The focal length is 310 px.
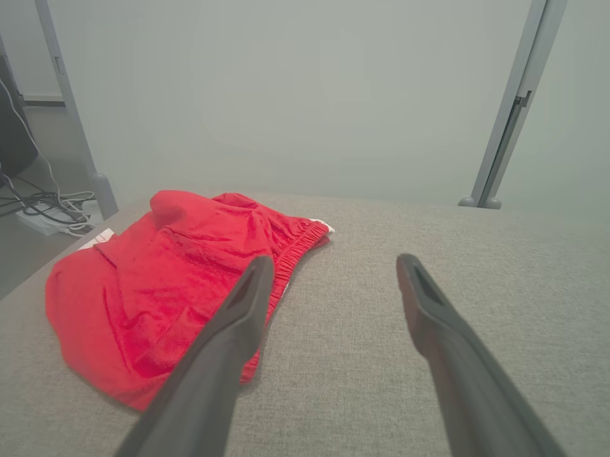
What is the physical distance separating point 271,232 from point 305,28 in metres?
0.53

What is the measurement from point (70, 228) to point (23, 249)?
0.454ft

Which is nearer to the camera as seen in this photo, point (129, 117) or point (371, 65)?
point (371, 65)

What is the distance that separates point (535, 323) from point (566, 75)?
2.196 ft

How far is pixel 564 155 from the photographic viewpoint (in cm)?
69.6

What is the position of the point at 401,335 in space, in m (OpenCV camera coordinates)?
(0.071, 0.080, 0.229)

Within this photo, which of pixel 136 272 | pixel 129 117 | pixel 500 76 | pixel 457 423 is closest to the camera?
pixel 457 423

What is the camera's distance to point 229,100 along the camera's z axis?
715 mm

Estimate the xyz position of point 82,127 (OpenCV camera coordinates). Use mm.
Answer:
(-525, -241, 782)

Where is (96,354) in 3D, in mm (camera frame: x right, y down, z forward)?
(-130, 79, 209)

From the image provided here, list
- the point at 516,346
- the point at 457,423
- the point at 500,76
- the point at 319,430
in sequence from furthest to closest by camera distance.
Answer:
the point at 500,76, the point at 516,346, the point at 319,430, the point at 457,423

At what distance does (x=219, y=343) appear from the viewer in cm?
7.5

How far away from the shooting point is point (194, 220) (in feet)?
0.91

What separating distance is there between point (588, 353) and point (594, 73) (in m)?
0.71

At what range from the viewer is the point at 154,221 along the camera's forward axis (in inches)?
12.30

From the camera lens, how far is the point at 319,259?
30.9 centimetres

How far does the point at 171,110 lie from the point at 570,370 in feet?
2.68

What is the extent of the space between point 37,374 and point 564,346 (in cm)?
37.2

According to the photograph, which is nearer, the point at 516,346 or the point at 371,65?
the point at 516,346

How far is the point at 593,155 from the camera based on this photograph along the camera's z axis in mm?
684

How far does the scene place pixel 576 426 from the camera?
17.1 cm

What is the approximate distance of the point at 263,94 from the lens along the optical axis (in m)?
0.70

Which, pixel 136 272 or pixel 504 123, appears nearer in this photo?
pixel 136 272
